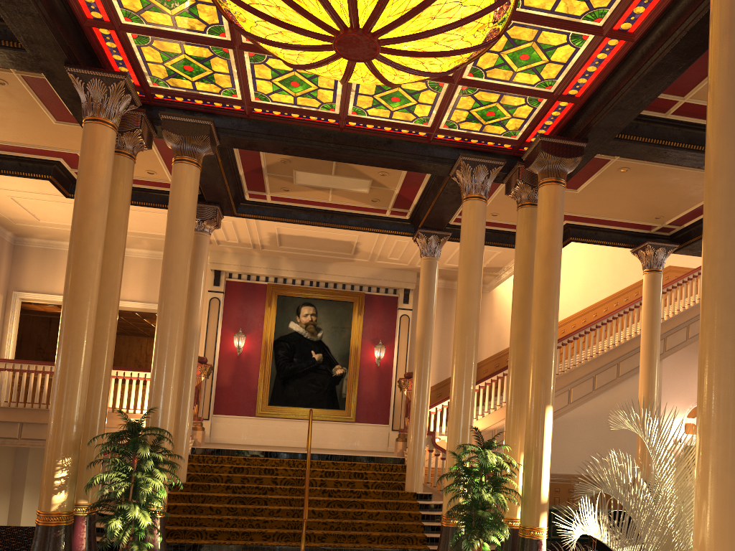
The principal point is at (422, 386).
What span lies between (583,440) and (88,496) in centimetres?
979

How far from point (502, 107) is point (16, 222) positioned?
12.0 meters

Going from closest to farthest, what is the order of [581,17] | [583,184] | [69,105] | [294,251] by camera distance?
1. [581,17]
2. [69,105]
3. [583,184]
4. [294,251]

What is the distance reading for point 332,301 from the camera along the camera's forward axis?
648 inches

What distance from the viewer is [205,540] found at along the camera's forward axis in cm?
962

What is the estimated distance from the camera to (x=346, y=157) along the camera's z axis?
8965 millimetres

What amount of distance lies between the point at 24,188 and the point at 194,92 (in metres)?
6.26

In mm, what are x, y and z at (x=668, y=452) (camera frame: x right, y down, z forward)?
(1444, 375, 3563)

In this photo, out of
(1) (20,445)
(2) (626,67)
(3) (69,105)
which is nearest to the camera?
(2) (626,67)

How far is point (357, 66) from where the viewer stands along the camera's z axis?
6295mm

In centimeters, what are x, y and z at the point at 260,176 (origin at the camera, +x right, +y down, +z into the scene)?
(-268, -356, 1056)

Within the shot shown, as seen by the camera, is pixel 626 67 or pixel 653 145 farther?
pixel 653 145

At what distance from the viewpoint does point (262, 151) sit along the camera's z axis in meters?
8.94

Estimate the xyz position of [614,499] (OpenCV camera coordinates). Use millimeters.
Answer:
(4383, 2491, 13745)

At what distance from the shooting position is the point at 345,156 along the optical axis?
8.95m

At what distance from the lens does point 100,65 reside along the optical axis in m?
7.46

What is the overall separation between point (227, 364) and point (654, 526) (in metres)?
13.9

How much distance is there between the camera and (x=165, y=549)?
7.88 meters

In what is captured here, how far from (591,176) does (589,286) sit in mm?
8545

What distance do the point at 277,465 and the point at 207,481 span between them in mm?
1339

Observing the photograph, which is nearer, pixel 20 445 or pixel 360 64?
pixel 360 64

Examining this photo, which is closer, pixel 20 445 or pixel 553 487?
pixel 20 445

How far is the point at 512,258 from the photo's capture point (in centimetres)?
1488
